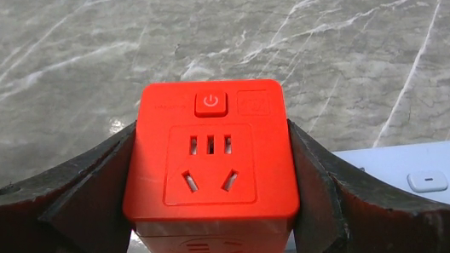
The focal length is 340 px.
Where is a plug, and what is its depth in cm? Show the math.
Location: (211, 198)
Opposite edges: (127, 175), (294, 169)
Apparent size = sqrt((294 - 127)**2 + (175 - 169)**2) = 167 px
Physical size ~ 5.7 cm
Distance = focal length * physical size / apparent size = 340 * 5.7 / 167 = 11.6 cm
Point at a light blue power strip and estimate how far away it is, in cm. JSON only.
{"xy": [446, 171], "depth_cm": 16.3}
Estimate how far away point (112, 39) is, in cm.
29.5
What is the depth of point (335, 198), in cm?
7.8
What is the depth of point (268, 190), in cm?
11.0
